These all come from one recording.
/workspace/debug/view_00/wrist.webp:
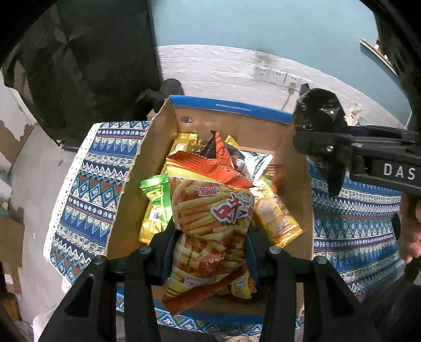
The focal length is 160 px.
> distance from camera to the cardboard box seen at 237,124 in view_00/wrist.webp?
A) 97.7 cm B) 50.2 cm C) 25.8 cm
C) 25.8 cm
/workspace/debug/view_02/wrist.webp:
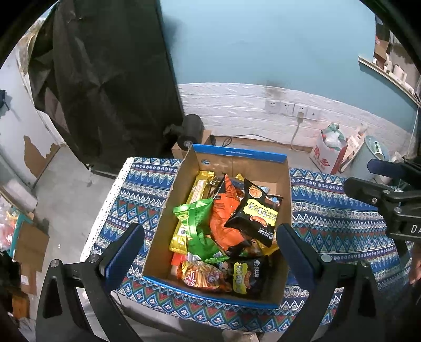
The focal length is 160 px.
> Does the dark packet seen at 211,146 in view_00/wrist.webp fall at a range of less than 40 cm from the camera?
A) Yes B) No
A) Yes
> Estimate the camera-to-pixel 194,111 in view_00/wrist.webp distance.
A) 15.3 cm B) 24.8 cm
B) 24.8 cm
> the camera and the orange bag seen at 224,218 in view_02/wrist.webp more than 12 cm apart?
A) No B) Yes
B) Yes
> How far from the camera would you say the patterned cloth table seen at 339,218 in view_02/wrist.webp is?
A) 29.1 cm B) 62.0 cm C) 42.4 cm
A) 29.1 cm
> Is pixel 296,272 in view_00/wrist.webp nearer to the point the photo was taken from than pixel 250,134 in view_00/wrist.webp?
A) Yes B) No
A) Yes
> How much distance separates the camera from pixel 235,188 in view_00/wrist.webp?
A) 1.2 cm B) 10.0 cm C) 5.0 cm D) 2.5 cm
B) 10.0 cm
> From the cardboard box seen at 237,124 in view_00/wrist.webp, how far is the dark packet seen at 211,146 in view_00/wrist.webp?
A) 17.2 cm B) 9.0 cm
B) 9.0 cm
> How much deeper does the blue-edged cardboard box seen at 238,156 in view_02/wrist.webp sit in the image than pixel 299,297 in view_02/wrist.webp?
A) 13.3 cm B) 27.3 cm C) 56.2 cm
A) 13.3 cm
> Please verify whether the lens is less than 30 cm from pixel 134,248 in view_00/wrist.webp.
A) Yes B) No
A) Yes
